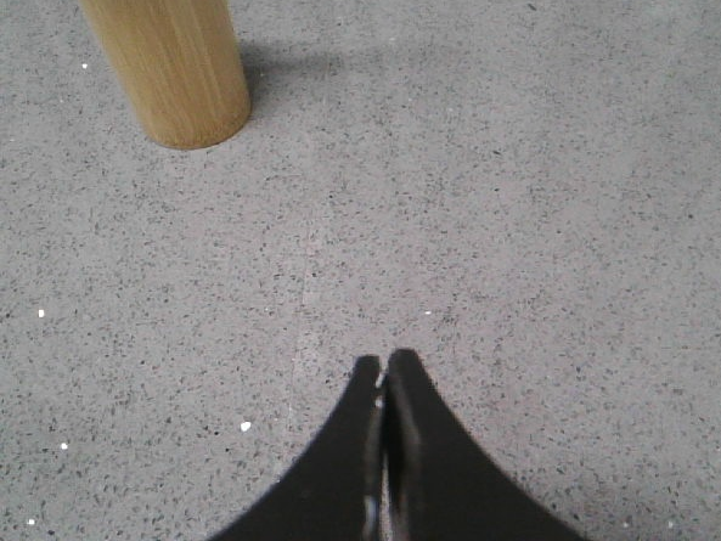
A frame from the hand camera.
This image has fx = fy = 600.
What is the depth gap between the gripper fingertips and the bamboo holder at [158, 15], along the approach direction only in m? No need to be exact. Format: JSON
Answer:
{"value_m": 0.25}
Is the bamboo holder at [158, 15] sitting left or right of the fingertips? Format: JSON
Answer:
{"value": "left"}
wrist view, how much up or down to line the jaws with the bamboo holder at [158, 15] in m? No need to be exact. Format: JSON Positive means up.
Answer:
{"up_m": 0.07}
